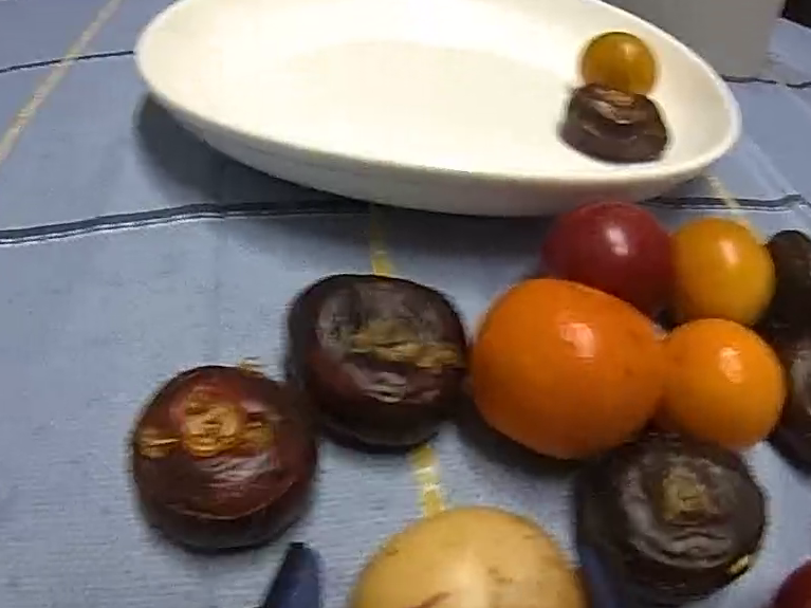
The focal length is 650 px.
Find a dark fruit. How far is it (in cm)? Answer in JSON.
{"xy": [375, 346], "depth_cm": 14.6}
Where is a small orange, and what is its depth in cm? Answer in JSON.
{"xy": [569, 369], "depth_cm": 13.3}
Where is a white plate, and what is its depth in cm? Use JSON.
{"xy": [399, 83], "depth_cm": 27.1}
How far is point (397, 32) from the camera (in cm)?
30.7
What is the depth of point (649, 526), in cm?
12.8
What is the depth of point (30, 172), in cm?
20.8
